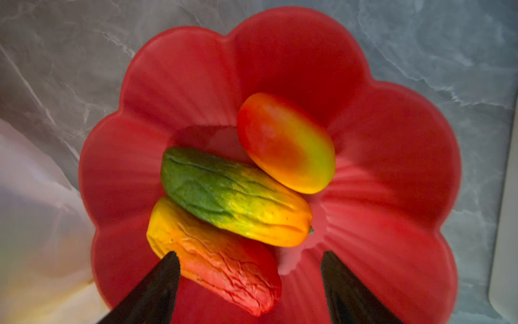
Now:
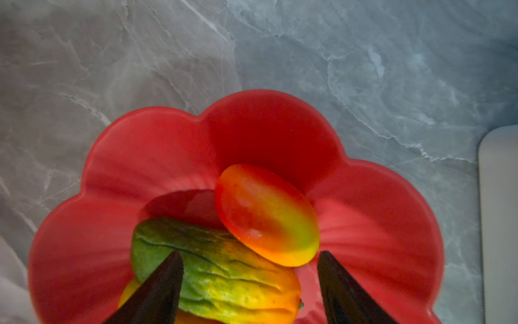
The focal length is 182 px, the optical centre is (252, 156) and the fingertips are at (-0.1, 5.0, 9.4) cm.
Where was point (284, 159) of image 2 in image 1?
[307, 89]
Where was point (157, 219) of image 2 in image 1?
[183, 147]
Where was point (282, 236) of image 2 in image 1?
[299, 161]
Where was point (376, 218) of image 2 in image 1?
[395, 150]
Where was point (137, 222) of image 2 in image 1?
[166, 148]
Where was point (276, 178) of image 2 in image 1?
[297, 107]
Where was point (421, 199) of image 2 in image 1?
[445, 124]
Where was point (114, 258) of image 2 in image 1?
[146, 180]
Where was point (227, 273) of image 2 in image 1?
[246, 190]
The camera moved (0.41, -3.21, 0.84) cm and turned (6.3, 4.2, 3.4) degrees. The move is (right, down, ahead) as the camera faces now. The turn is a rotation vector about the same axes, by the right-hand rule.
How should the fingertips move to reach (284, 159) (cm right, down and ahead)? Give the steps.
In image 1: (307, 89)
Lens distortion: small, but non-square pixels can throw off triangulation
Estimated depth ≈ 12.0 cm
Right of the camera = (x − centre x) × depth ÷ focal length = (284 − 252) × 12.0 ÷ 182 = 2.1 cm
Down from the camera = (y − centre y) × depth ÷ focal length = (159 − 156) × 12.0 ÷ 182 = 0.2 cm
From the fingertips = (right, down, depth) − fingertips = (2.1, 0.2, 12.0) − (-0.1, 5.0, 9.4) = (2.2, -4.8, 2.6) cm
Would closing now pinch that exact spot? no
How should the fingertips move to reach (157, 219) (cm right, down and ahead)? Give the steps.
In image 1: (183, 147)
Lens distortion: small, but non-square pixels can throw off triangulation
Estimated depth ≈ 13.9 cm
Right of the camera ≈ -7.3 cm
Down from the camera ≈ 4.5 cm
From the fingertips = (right, down, depth) − fingertips = (-7.3, 4.5, 13.9) − (-0.1, 5.0, 9.4) = (-7.2, -0.5, 4.5) cm
Would closing now pinch that exact spot? no
